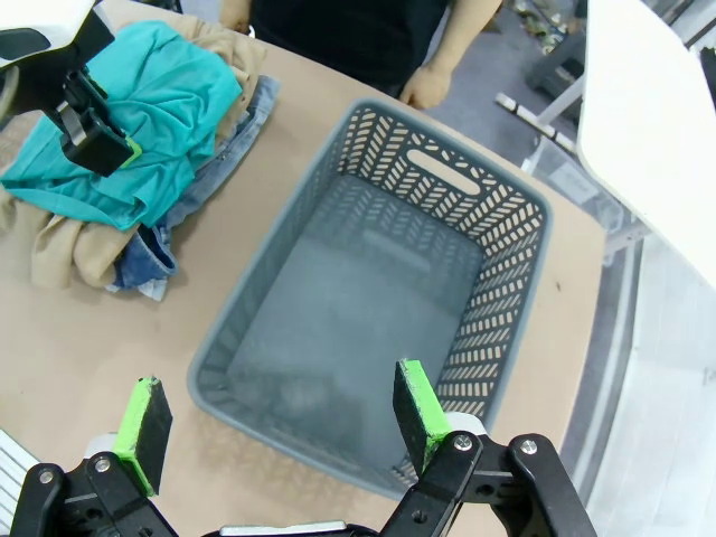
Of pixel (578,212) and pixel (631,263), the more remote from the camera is pixel (631,263).
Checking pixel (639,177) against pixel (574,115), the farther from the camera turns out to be pixel (574,115).
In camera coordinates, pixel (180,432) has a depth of 35.2 centimeters.
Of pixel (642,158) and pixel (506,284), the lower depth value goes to pixel (506,284).
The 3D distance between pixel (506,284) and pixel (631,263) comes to 179.1 centimeters.
